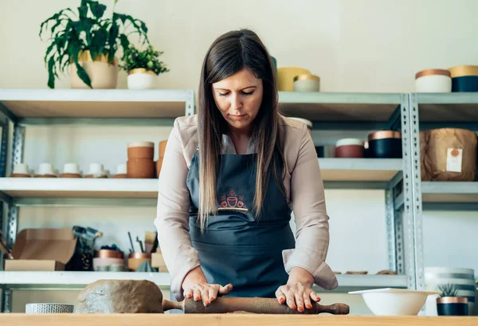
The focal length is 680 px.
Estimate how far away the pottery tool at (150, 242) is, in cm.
320.1
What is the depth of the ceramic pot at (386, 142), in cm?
308.8
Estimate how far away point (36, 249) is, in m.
3.152
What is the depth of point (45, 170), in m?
3.133
